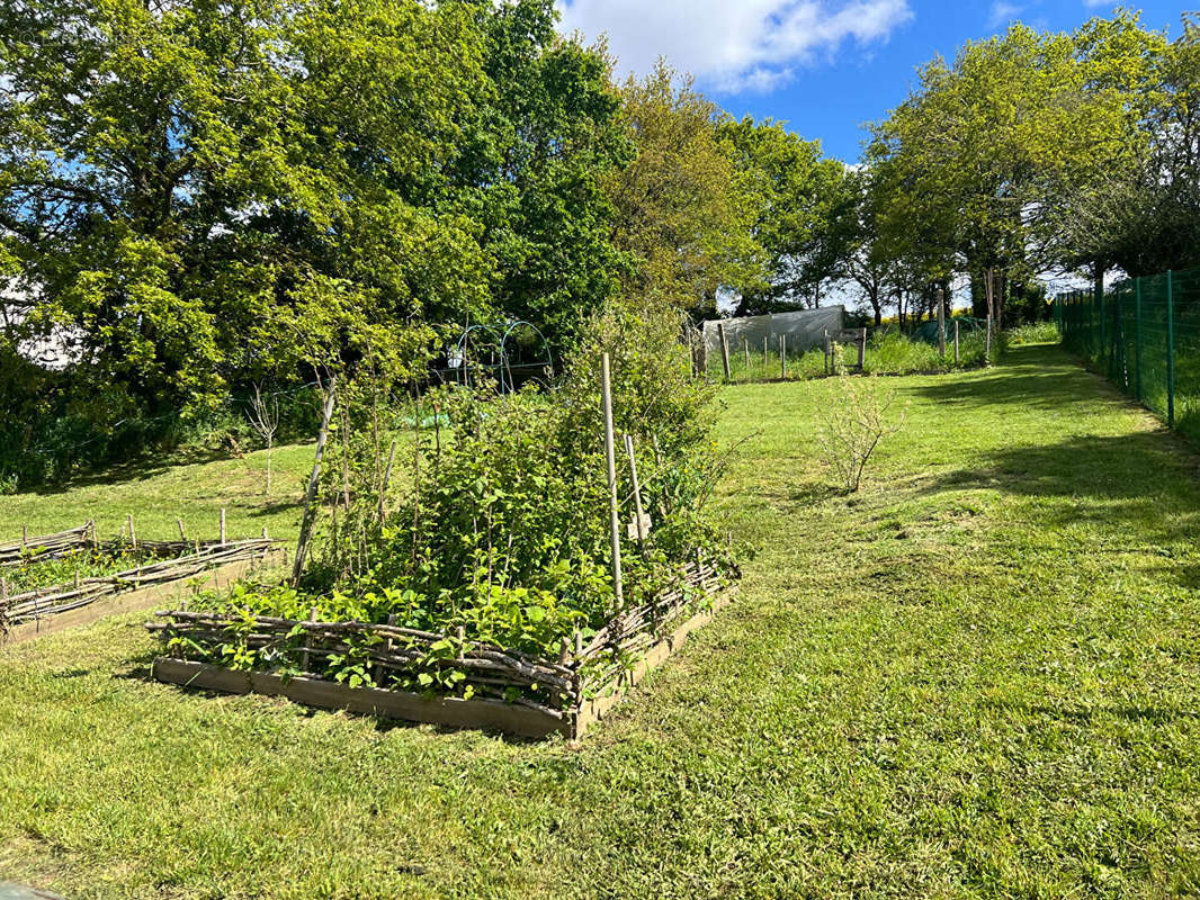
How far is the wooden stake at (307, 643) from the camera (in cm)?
369.5
